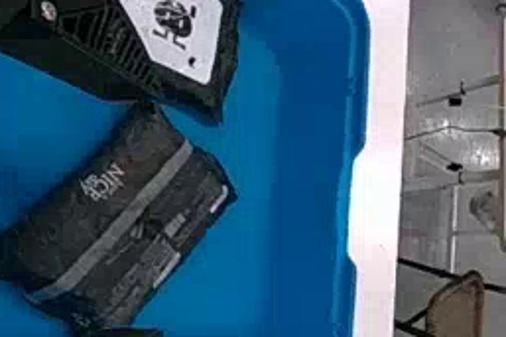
1. Based on the image, is the black packet at pixel (111,233) less than 10 cm across?
yes
2. Is the white label at pixel (174,10) located up or down from the black packet at pixel (111,233), as seen in the picture?
up
